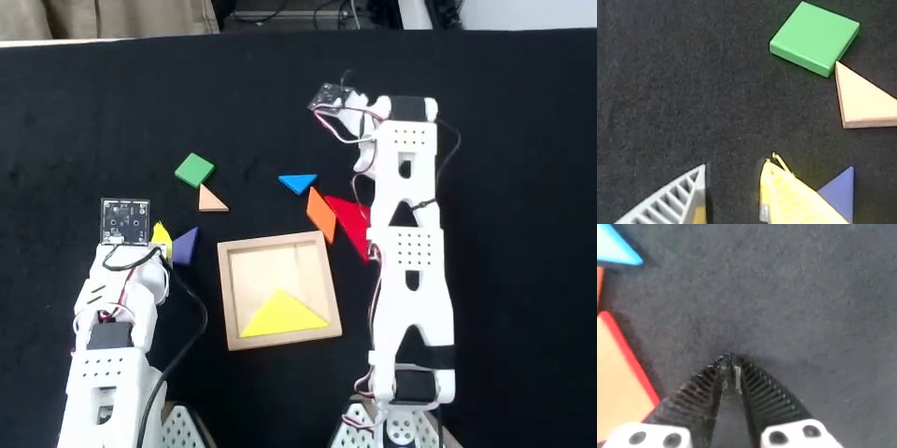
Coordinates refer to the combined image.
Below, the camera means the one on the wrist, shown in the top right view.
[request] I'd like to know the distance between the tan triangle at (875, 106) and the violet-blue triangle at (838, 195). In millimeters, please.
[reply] Roughly 49 millimeters in a straight line.
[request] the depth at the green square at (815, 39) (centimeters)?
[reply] Around 20.3 centimeters.
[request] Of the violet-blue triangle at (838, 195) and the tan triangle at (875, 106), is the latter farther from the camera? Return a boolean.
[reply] true
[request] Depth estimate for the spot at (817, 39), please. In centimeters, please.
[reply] The depth is 20.3 centimeters.
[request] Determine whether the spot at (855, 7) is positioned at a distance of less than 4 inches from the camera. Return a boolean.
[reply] false
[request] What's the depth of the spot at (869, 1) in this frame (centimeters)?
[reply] About 22.3 centimeters.
